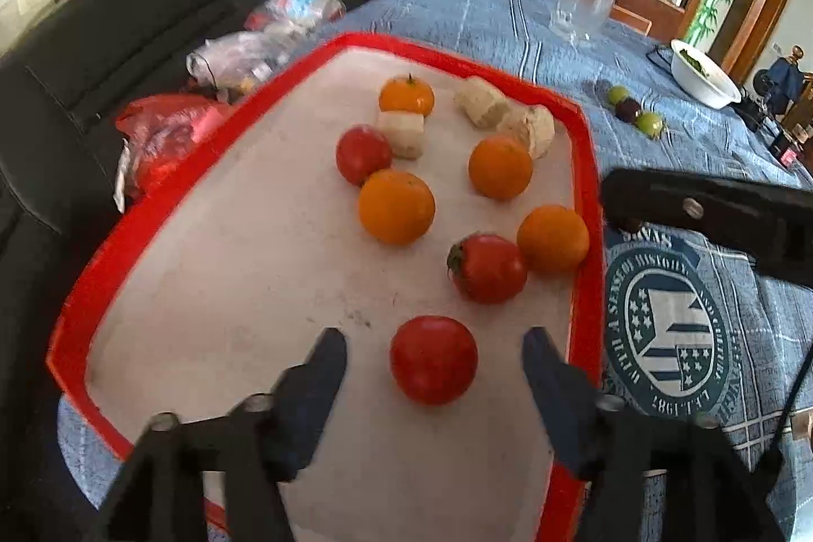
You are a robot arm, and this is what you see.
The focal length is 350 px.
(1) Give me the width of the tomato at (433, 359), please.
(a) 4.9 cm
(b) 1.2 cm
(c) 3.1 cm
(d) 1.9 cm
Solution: c
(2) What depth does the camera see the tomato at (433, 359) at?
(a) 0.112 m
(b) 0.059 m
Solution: a
